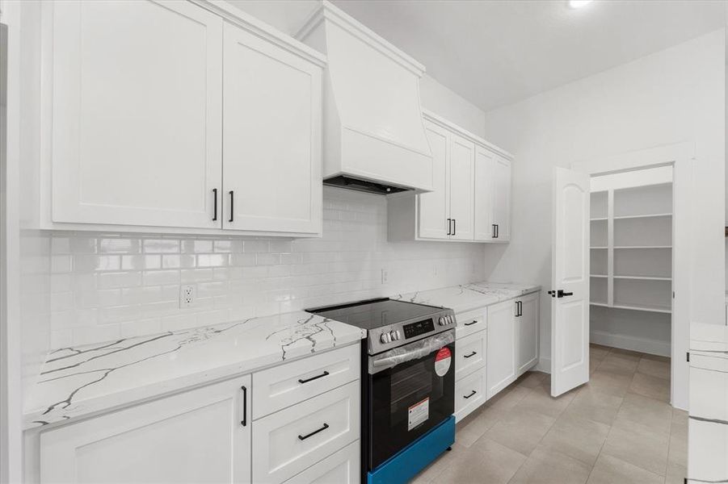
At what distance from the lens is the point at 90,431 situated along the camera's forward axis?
963 mm

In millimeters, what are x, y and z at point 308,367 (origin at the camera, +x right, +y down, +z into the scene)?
(-251, 567, 1451)

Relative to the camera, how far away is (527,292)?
327 centimetres

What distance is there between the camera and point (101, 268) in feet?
4.72

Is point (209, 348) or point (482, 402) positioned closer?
point (209, 348)

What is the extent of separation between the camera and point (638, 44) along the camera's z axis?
2.81 meters

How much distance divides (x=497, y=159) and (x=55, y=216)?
3.59 m

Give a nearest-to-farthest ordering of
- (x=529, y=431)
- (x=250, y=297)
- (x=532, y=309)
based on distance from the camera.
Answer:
(x=250, y=297) → (x=529, y=431) → (x=532, y=309)

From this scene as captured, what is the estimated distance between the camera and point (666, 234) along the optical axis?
13.4 feet

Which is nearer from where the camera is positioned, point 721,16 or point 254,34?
point 254,34

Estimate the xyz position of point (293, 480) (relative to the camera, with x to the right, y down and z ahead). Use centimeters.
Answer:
(-31, 105, 141)

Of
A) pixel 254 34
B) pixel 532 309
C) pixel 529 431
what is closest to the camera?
pixel 254 34

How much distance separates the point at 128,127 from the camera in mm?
1238

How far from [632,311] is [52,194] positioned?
19.0 feet

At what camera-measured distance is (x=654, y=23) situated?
255 cm

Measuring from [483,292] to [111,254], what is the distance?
9.25 feet

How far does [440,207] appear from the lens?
2.74 meters

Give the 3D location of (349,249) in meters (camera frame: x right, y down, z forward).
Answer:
(-0.11, 0.06, 2.47)

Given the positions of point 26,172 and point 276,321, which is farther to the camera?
point 276,321

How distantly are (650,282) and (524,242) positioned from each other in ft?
6.63

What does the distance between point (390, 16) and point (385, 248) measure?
1.78 meters

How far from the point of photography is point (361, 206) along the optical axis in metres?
2.55

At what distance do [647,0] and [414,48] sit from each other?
5.47 feet
